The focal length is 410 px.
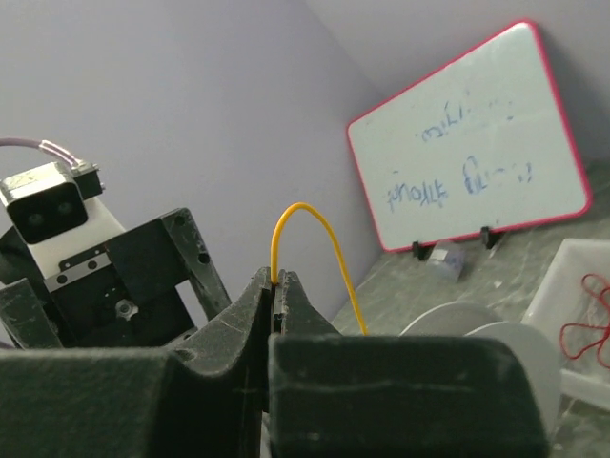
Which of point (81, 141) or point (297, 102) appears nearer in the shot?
point (81, 141)

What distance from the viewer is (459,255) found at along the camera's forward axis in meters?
0.726

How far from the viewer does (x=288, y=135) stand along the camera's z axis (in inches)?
34.32

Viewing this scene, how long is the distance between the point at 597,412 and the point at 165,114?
777mm

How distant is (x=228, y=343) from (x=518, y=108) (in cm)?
68.2

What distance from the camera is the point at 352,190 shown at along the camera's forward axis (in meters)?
0.947

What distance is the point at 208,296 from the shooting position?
268 mm

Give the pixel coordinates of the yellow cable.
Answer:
[300, 204]

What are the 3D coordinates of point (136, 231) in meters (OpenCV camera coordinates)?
(-0.117, 0.002, 0.284)

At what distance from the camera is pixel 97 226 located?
0.944 ft

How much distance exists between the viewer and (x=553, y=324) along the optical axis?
19.80 inches

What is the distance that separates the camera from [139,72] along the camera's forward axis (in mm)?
738

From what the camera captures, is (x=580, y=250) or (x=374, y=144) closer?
(x=580, y=250)

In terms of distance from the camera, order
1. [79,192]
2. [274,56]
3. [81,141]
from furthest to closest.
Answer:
1. [274,56]
2. [81,141]
3. [79,192]

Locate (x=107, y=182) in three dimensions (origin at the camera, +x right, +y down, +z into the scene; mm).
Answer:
(-354, -83, 728)

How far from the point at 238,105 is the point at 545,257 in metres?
0.608

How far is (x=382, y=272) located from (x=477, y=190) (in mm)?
285

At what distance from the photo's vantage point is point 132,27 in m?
0.727
